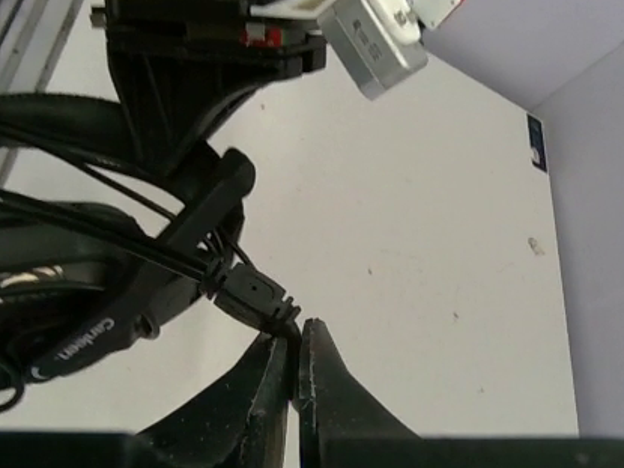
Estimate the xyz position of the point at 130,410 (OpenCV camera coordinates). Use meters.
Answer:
(-0.146, 0.142, 0.467)

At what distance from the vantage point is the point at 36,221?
21.7 centimetres

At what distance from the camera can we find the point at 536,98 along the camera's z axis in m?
0.99

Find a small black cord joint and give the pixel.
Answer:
(248, 294)

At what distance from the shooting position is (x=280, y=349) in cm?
12.0

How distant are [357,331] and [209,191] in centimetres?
41.4

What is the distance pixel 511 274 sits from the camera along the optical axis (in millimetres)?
795

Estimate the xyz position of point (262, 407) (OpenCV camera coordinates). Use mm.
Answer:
(-8, 27, 89)

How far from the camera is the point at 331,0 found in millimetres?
250

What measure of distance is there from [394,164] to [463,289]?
18.2cm

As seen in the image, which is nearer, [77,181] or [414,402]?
[77,181]

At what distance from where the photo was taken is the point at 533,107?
100.9 cm

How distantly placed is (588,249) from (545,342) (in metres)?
0.17

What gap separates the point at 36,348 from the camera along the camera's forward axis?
21.5 cm

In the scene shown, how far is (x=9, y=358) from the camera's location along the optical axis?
0.21 metres

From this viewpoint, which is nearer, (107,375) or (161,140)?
(161,140)

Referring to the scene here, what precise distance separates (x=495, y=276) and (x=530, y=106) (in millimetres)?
379

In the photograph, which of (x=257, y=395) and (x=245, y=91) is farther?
(x=245, y=91)
